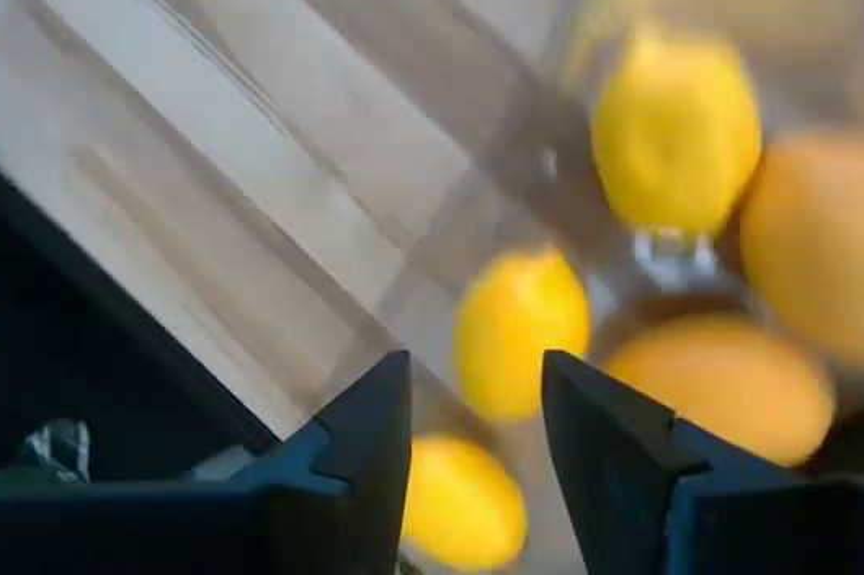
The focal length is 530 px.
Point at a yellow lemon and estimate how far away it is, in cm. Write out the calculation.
Position in the image: (521, 316)
Endpoints: (521, 252), (521, 417)
Size in the image = 417 − 252 = 165 px
True size ≈ 6.4 cm
Distance from the camera = focal length × true size ÷ size in the image = 530 × 6.4 ÷ 165 = 20.6 cm
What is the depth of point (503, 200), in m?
0.232
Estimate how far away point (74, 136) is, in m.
0.279
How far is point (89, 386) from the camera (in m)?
0.456
